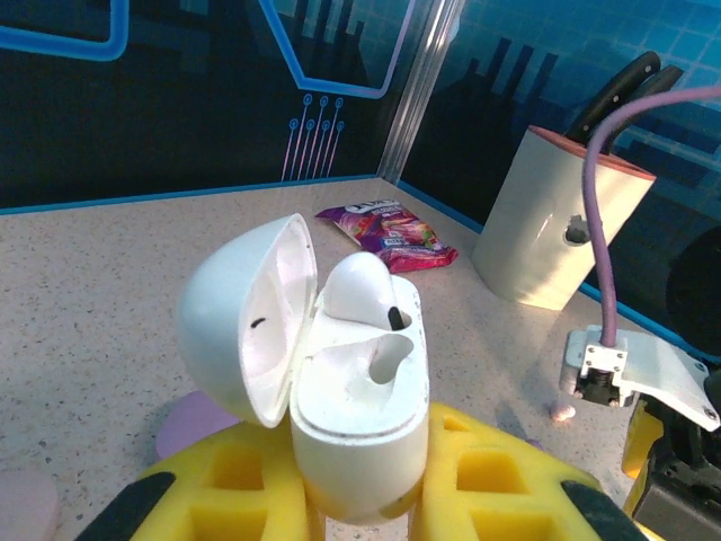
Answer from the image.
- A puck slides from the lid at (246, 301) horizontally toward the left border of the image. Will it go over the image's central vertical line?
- No
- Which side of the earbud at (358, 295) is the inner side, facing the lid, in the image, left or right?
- Left
